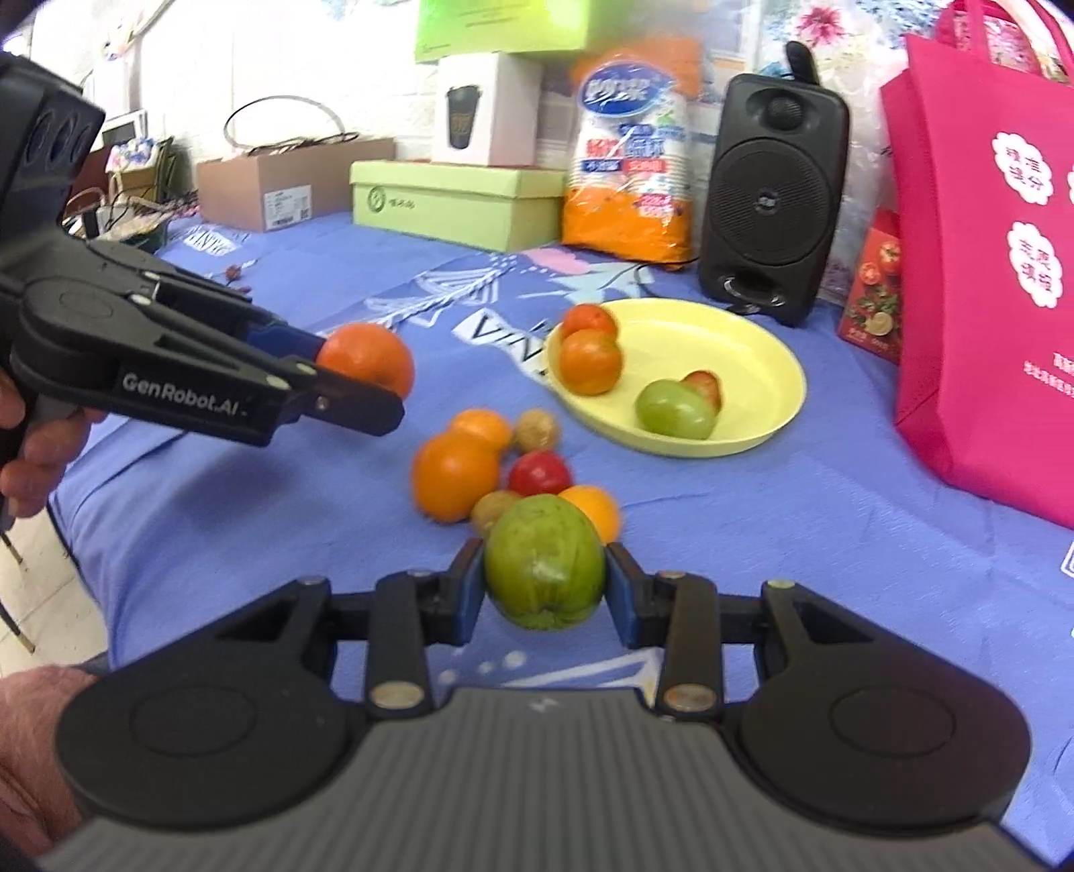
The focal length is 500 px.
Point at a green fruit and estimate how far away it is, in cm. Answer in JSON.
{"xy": [542, 552], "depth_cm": 12.0}
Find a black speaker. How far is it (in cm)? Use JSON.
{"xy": [785, 131], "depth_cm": 34.7}
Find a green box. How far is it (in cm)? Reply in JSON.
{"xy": [482, 207], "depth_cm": 50.8}
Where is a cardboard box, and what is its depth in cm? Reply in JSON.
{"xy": [486, 95], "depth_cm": 49.1}
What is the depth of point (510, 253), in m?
0.522
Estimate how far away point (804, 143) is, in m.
0.339
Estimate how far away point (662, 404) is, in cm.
27.1
